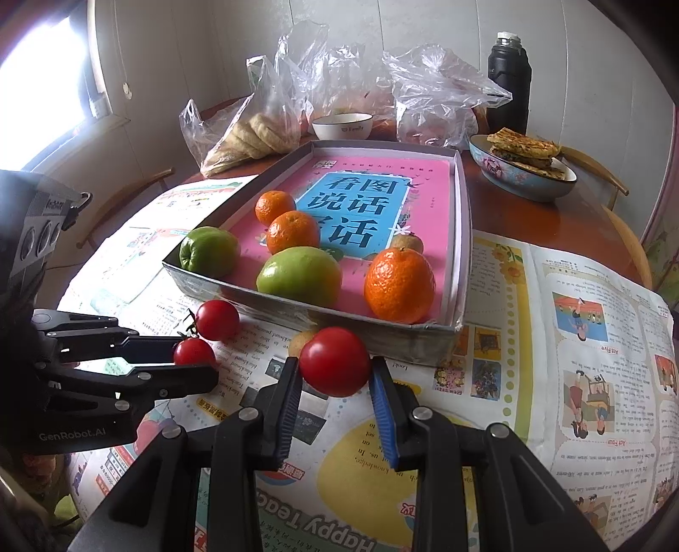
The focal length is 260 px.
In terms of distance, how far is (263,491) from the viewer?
0.102 meters

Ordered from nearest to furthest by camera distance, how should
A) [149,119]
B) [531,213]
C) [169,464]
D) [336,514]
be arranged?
1. [169,464]
2. [336,514]
3. [531,213]
4. [149,119]

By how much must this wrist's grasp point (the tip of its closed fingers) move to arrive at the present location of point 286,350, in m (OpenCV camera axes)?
(-0.033, -0.002, 0.034)

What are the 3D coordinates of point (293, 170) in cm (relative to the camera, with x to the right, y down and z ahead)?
(-6.2, -17.8, 33.5)

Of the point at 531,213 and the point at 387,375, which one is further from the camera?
the point at 531,213

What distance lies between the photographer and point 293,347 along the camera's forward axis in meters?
0.139

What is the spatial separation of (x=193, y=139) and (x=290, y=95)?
0.217m

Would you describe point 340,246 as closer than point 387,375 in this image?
No

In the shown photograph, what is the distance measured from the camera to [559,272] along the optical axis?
0.582 feet

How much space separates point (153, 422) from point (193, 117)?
50.0cm

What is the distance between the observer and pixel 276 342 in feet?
0.549

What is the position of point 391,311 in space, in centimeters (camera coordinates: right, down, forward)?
(2.9, 0.8, 13.5)

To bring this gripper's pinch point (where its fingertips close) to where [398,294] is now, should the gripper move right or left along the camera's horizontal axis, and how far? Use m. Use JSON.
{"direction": "right", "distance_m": 0.030}

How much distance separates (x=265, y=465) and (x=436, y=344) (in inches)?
3.74

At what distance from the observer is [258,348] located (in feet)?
0.544

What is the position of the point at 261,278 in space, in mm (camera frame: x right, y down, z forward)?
(-45, -11, 152)

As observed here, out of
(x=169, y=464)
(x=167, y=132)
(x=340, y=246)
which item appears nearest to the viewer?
(x=169, y=464)

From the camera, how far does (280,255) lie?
0.152 meters

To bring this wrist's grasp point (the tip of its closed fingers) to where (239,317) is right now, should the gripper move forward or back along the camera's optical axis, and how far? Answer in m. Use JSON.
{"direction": "forward", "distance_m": 0.054}

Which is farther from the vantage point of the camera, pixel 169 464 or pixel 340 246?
pixel 340 246

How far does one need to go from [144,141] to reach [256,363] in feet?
3.891

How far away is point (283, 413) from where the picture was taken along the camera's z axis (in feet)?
0.267

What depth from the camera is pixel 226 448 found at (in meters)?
0.061

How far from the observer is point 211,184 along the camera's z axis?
40.5 centimetres

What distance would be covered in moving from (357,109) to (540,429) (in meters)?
0.583

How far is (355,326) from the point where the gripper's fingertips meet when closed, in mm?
23

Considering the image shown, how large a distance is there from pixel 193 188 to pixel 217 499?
0.507 m
